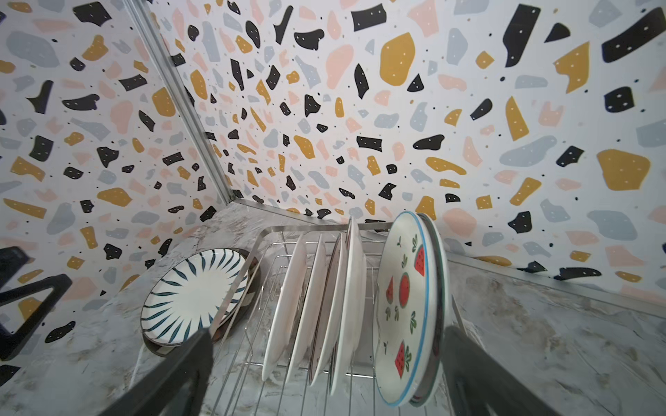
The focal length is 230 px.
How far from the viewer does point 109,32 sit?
1.686 ft

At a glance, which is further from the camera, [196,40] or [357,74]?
[196,40]

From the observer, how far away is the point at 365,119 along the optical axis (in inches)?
17.12

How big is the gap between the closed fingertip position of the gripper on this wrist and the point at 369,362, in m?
0.304

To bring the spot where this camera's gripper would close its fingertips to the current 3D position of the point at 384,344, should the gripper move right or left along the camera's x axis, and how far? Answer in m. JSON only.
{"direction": "right", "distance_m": 0.081}

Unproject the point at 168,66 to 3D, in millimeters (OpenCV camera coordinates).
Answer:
(-407, -336, 596)

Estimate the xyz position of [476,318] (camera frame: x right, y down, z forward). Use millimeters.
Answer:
(232, 165, 364)

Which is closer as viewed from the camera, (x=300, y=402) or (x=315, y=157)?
(x=300, y=402)

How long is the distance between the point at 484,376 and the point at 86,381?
1.986 feet

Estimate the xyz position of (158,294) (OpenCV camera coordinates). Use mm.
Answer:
(-338, 165, 464)

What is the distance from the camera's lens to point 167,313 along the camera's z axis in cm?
43.2

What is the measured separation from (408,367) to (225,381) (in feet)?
0.947

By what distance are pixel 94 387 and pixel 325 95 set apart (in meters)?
0.616

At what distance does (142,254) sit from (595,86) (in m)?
0.931

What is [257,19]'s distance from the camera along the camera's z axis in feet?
1.416

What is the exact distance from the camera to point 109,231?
1.865ft

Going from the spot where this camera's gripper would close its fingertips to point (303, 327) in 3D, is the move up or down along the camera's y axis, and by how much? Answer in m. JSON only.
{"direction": "down", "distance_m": 0.067}

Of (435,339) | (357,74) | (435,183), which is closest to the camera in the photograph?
(435,339)

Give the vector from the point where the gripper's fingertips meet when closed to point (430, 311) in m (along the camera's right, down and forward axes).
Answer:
(0.087, 0.032, 0.100)

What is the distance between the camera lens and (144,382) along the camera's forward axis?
0.216 ft

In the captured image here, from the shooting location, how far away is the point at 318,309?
0.872 ft

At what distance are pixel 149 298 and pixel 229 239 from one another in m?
0.208

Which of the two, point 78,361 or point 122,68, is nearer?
point 78,361

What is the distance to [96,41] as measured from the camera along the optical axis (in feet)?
1.642

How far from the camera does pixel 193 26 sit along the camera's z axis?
0.510 meters

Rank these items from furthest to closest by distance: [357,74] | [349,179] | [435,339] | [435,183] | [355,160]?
[349,179] > [355,160] > [435,183] > [357,74] > [435,339]

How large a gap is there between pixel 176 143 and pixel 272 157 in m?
0.292
